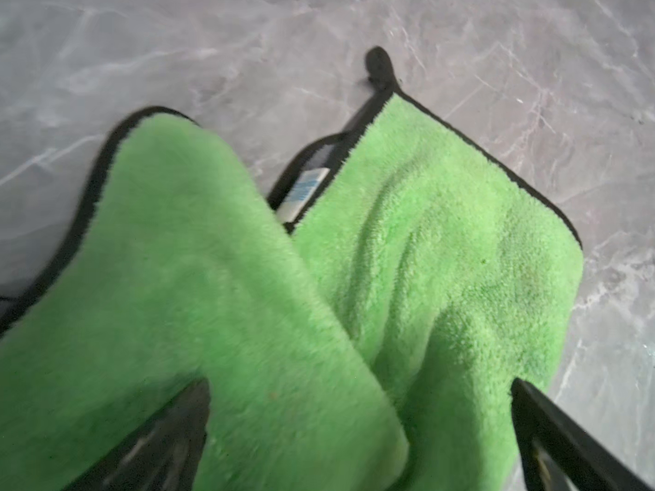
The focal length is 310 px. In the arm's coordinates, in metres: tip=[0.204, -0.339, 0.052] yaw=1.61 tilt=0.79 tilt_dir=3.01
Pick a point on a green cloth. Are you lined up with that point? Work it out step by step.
Green cloth: at (360, 332)
Going straight down, the gripper lands at: (361, 391)
Error right in the picture ≈ 0.002 m
Error up in the picture ≈ 0.018 m
Picture right, in the arm's axes = (cos(yaw), sin(yaw)) = (cos(1.61), sin(1.61)) = (-0.039, 0.999)
Picture up, in the arm's axes = (-sin(yaw), cos(yaw)) = (-0.999, -0.039)
Move = error right × picture right + error up × picture up = 0.002 × (-0.039, 0.999) + 0.018 × (-0.999, -0.039) = (-0.018, 0.001) m
New position = tip + move = (0.204, -0.339) + (-0.018, 0.001) = (0.186, -0.338) m
Distance to move = √((-0.018)² + 0.001²) = 0.018 m
Lined up (within 0.02 m)? 0.018 < 0.02, so yes
